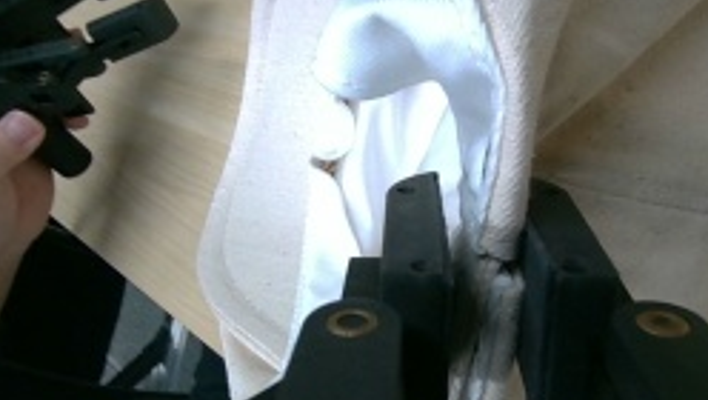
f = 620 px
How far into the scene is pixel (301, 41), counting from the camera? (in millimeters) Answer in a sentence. The camera is 276 mm from pixel (301, 41).
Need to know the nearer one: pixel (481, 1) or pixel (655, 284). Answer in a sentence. That's pixel (481, 1).
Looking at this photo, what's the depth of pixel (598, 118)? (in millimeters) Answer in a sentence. The camera is 142 mm from pixel (598, 118).
